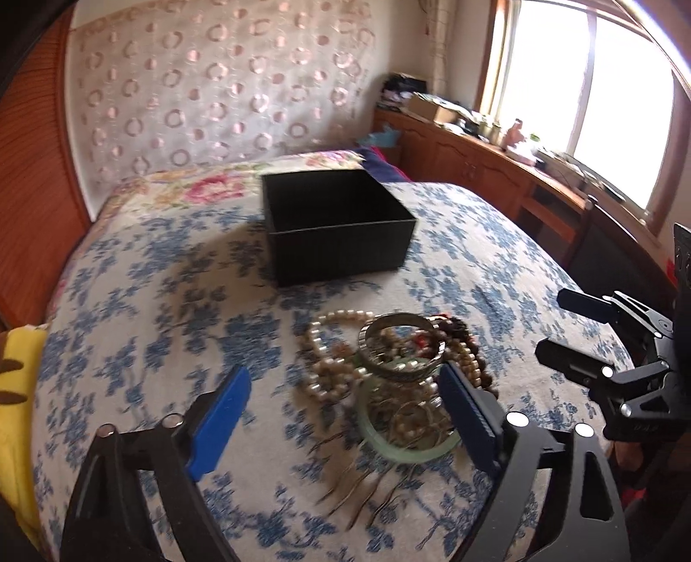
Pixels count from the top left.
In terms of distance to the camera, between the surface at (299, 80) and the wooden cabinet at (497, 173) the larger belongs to the surface at (299, 80).
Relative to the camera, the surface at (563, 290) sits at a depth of 0.16 m.
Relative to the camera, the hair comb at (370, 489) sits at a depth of 0.12 m.
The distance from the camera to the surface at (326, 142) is 1.93 m.
